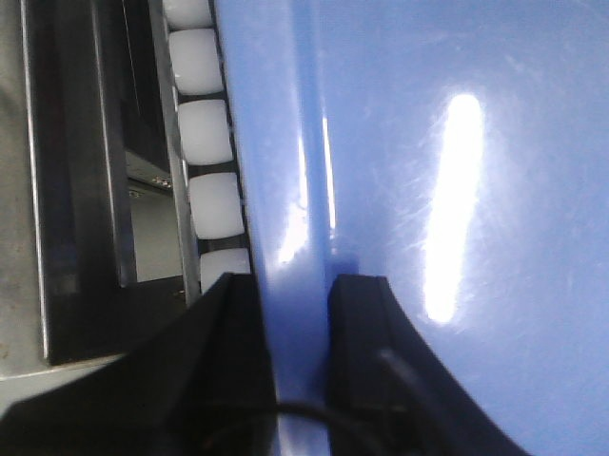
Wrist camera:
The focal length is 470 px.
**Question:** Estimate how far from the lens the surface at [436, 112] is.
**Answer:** Around 12.9 cm.

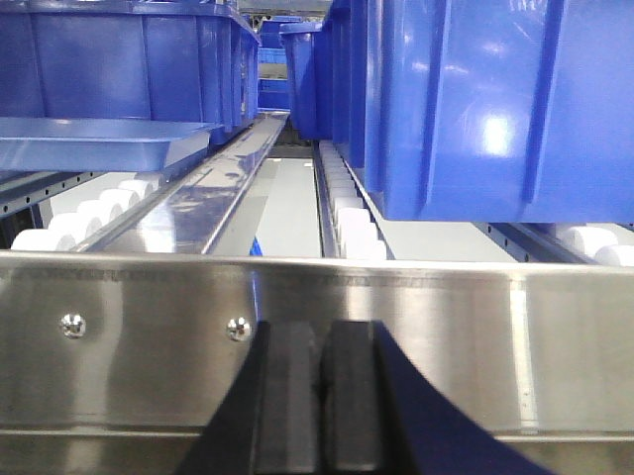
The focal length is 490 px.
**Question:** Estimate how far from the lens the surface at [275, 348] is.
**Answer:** Around 10.0 cm.

